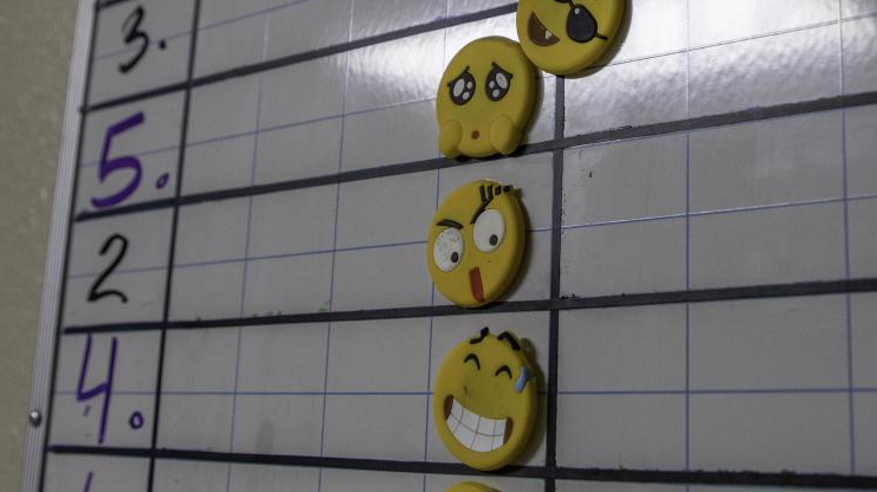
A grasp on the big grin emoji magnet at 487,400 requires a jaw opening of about three centimetres.
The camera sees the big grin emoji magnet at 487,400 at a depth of twenty-seven centimetres.
